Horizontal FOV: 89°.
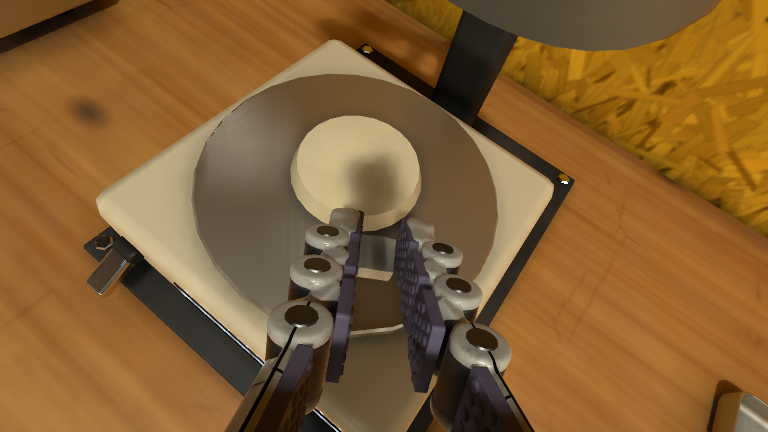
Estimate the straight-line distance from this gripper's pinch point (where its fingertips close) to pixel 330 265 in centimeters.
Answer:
3.9

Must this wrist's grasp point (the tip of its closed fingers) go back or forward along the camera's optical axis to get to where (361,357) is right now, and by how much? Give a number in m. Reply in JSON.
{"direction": "forward", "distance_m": 0.056}

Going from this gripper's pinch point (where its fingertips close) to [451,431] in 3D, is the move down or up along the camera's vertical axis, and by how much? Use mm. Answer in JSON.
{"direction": "down", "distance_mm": 35}

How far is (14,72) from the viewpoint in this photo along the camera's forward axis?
33.8 centimetres

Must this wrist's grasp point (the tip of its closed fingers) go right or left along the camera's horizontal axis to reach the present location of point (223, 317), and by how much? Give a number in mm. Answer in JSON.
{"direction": "left", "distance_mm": 83}

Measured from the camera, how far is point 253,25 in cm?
41.5

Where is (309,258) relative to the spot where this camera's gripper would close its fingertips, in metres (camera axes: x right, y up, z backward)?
(-0.020, 0.004, 0.035)

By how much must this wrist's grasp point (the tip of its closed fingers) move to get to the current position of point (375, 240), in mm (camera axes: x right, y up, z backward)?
(-2, 6, -17)

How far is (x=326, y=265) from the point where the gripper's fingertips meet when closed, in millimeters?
40

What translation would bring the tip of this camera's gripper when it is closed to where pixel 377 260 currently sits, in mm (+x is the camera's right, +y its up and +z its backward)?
(-1, -2, -13)

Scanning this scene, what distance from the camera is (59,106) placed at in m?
0.33

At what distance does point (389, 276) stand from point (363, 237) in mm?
20

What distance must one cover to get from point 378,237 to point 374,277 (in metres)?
0.02

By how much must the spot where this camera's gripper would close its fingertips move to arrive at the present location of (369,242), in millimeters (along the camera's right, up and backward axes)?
(-4, 5, -16)

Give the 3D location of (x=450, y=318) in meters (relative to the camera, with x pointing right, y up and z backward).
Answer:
(0.018, -0.027, -0.104)

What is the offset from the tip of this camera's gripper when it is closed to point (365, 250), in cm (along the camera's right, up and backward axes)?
(-0.6, 0.2, -1.4)

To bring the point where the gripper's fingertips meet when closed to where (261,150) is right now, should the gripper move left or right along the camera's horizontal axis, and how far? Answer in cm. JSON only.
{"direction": "left", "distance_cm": 7.5}

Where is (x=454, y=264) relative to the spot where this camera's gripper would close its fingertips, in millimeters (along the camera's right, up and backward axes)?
(26, 0, 15)

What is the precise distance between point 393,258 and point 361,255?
0.01 m

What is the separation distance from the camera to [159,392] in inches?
9.54
